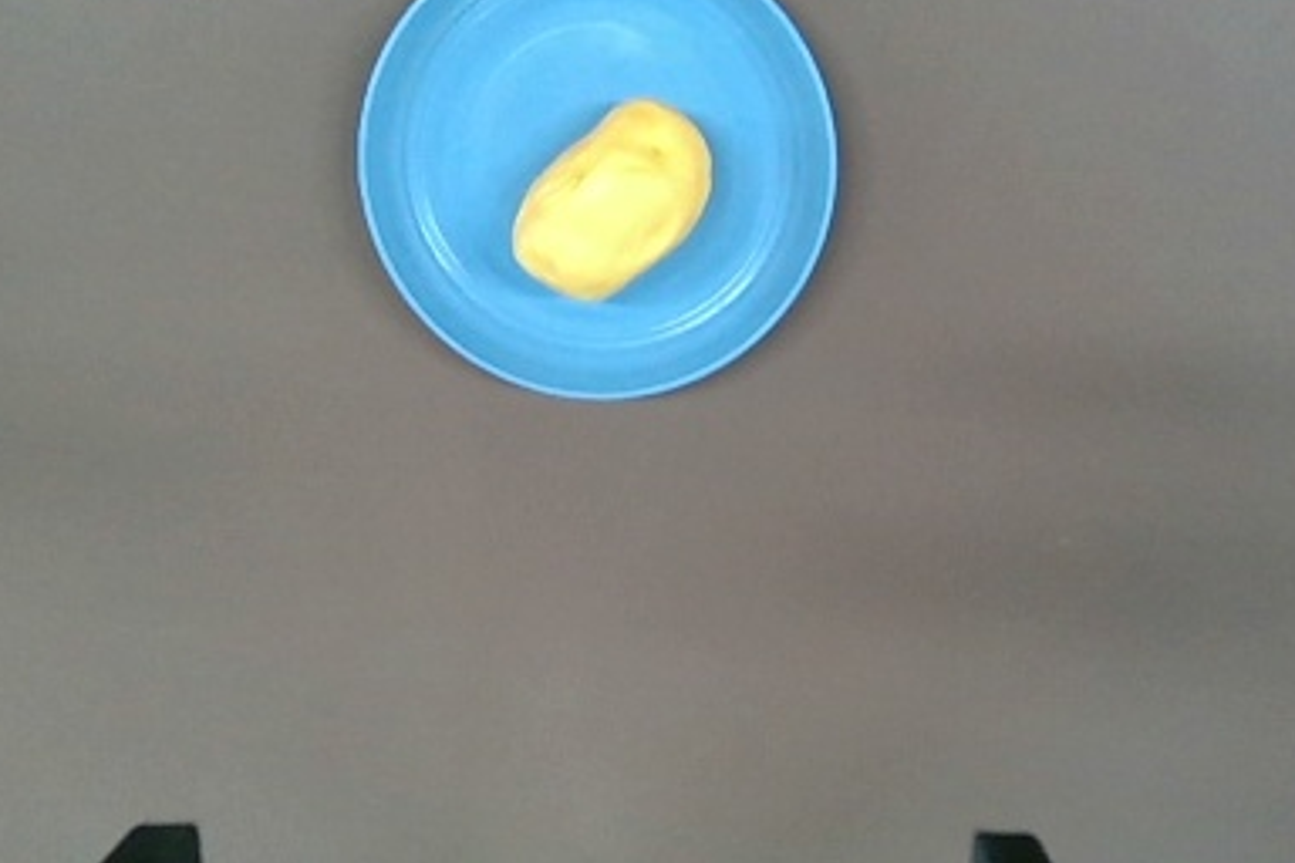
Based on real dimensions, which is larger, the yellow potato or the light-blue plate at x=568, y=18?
light-blue plate
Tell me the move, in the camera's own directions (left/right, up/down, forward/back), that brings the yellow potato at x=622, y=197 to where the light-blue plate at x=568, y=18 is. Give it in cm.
left 2.4, up 7.9, forward 2.8
